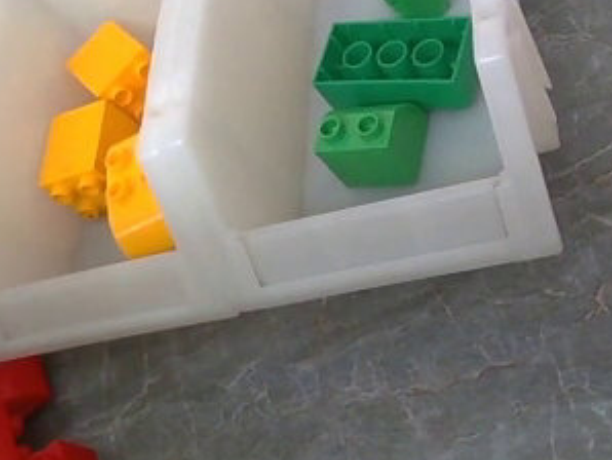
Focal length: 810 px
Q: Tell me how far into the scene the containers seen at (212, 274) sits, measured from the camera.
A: The depth is 29.3 centimetres.
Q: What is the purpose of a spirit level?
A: A spirit level is used to check whether a surface is perfectly horizontal or vertical.
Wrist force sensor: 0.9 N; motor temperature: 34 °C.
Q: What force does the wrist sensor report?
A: 0.9 N
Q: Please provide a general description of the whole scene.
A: White plastic bins rest on a grey surface marked with pale veins. One bin holds yellow-orange toy blocks, and the one beside it holds green ones. Some red pieces are partly visible at the lower left, outside the bins.
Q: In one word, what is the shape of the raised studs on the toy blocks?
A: Round
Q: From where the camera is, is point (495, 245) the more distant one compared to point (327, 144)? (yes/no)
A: no
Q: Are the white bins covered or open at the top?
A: Open at the top
